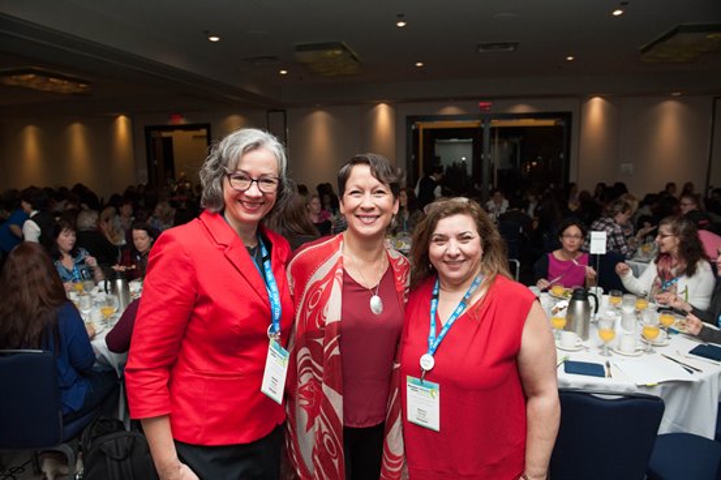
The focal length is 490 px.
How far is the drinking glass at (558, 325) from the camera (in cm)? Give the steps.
Edges: (552, 315), (558, 340)
Physical size ~ 15.1 cm
Apparent size = sqrt((558 - 552)**2 + (340 - 315)**2) = 26 px
Depth = focal length * physical size / apparent size = 490 * 15.1 / 26 = 284.6 cm
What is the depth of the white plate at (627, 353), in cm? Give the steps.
Edges: (612, 352), (642, 352)
Physical size ~ 16.4 cm
Apparent size = 642 - 612 = 30 px
Depth = focal length * physical size / apparent size = 490 * 16.4 / 30 = 267.9 cm
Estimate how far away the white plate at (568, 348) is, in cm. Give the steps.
Edges: (556, 347), (583, 348)
Physical size ~ 14.8 cm
Apparent size = sqrt((583 - 556)**2 + (348 - 347)**2) = 27 px
Depth = focal length * physical size / apparent size = 490 * 14.8 / 27 = 268.6 cm
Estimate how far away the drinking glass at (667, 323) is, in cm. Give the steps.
Edges: (667, 311), (667, 333)
Physical size ~ 12.9 cm
Apparent size = 333 - 311 = 22 px
Depth = focal length * physical size / apparent size = 490 * 12.9 / 22 = 287.3 cm
